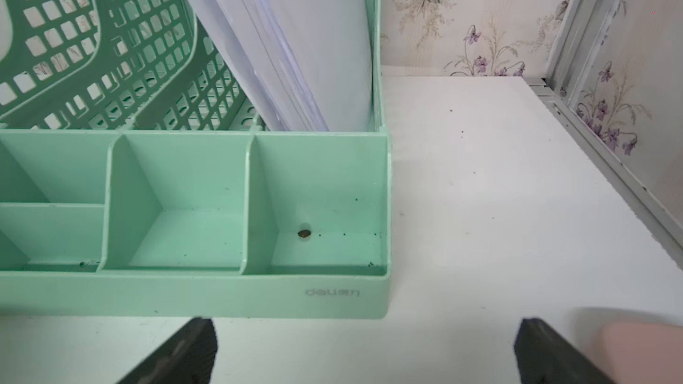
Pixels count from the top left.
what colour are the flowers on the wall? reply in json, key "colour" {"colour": "purple"}
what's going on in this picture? a plastic desk organizer with some papers in it sits on a white surface near a flower-patterned wall, with two dark gripper tips showing at the bottom.
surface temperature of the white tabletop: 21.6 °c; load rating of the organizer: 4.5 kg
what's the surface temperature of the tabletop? the tabletop's surface temperature is 21.6 °c.
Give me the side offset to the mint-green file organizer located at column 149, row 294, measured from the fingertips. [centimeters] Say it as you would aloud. twelve centimetres to the left
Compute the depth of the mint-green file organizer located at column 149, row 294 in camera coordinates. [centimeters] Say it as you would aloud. eighteen centimetres
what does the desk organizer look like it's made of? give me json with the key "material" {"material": "plastic"}
